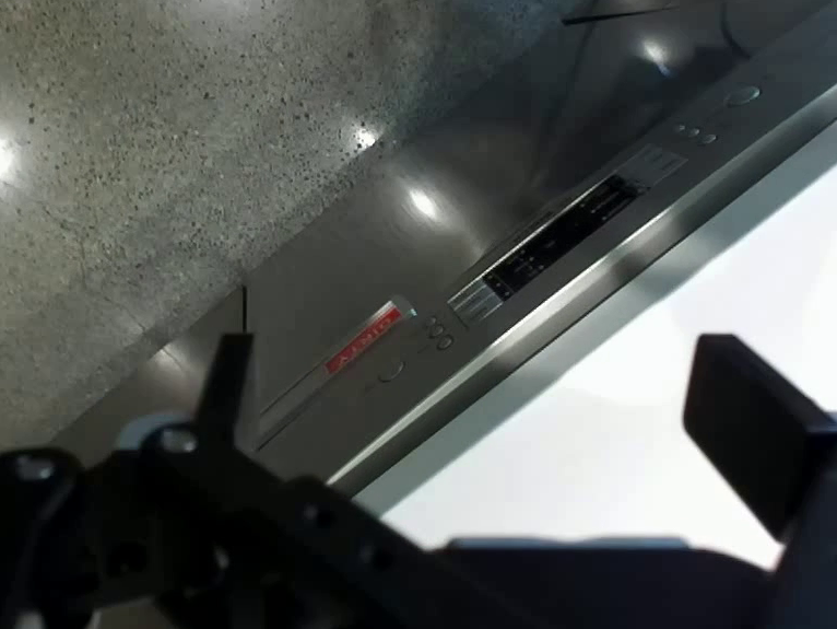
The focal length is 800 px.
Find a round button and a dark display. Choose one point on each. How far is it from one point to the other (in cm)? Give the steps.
Round button: at (746, 93), depth ≈ 53.4 cm
Dark display: at (615, 191), depth ≈ 54.5 cm
Gap across the image ≈ 10.5 cm
Depth gap = 54.5 - 53.4 = 1.1 cm
Distance = sqrt(gap across the image^2 + depth gap^2) = sqrt(10.5^2 + 1.1^2) = 10.6 cm
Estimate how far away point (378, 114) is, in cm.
126.3
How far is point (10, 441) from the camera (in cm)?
136.9
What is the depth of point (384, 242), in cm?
89.9
